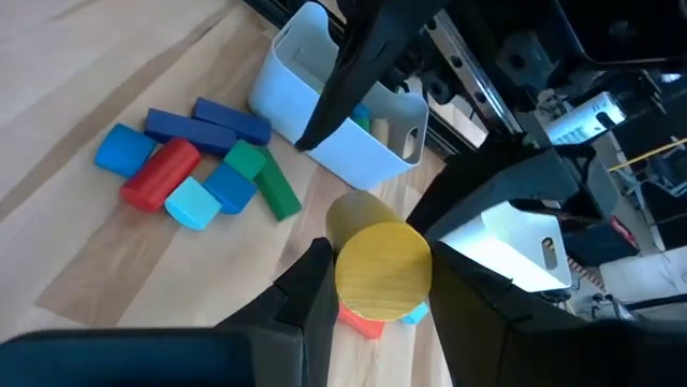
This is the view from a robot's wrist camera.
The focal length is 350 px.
[request] Can I get the width of the green block at <244, 157>, in millimetres? Leave out the unit.
[reply] 31
[request] Give me the width of the red cylinder at <156, 181>, please. I need it in millimetres. Leave out the unit.
[reply] 30
[request] For this photo, is the red cylinder at <156, 181> or the yellow wooden cylinder at <382, 273> closer to the camera?
[reply] yellow wooden cylinder
[request] How long is the red cylinder at <156, 181>, measured along its longest visible side, in millimetres? Leave out the unit.
[reply] 64
